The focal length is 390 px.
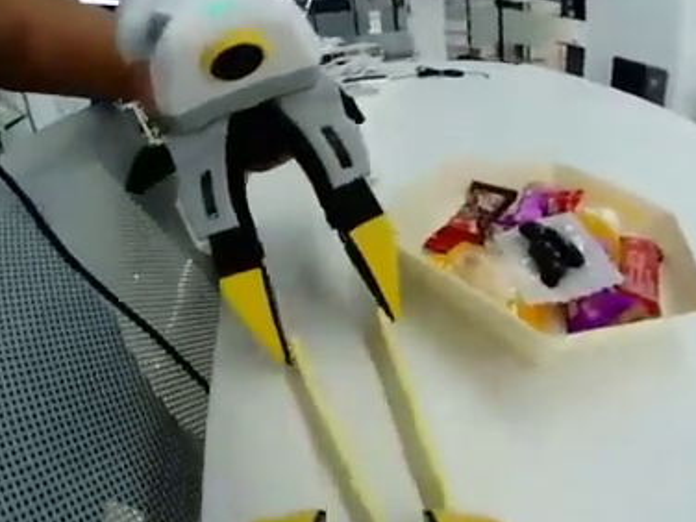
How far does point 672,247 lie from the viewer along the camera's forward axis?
0.636ft

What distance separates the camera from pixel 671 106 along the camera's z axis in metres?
1.83

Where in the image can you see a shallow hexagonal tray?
(608, 332)

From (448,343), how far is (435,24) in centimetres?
647.5

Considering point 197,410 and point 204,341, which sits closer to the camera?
point 197,410

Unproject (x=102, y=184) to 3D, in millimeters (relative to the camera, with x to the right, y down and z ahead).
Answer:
(-162, -59, 220)

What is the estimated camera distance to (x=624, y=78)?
196.3 cm

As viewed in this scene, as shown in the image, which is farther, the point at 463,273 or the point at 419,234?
the point at 419,234

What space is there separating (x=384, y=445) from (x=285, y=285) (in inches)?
4.90

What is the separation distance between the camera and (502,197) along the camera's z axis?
25.8cm

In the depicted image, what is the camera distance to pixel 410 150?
0.43 metres

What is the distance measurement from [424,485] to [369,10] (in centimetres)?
663.5

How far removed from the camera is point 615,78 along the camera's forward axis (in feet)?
6.64

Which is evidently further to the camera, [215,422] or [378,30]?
[378,30]

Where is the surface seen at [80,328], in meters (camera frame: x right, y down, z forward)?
(-0.130, 0.025, 0.154)

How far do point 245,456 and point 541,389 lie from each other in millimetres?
133

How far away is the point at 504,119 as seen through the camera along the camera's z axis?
551 mm

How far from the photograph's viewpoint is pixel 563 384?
0.494ft
